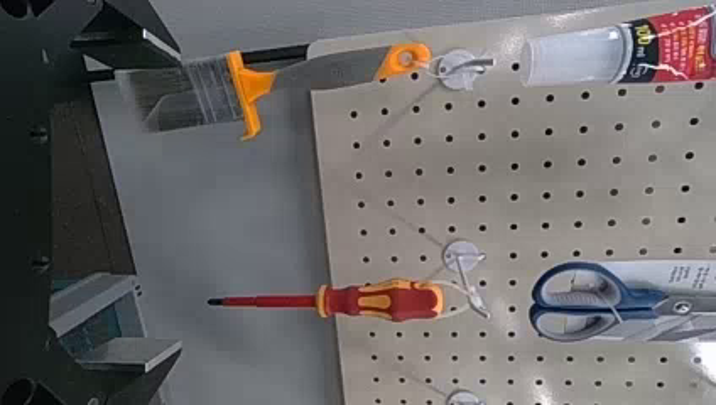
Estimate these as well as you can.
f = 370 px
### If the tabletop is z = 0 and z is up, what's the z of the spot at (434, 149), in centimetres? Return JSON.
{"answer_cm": 2.6}

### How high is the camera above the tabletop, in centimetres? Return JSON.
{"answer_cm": 37.4}

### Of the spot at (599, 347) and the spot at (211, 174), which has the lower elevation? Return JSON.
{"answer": "spot at (211, 174)"}

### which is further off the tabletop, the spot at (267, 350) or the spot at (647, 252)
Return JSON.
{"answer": "spot at (647, 252)"}

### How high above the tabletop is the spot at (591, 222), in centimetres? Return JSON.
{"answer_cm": 2.6}

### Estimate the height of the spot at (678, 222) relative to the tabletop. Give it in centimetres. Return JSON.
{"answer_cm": 2.0}

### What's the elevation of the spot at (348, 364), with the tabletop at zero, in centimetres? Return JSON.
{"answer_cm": 2.9}

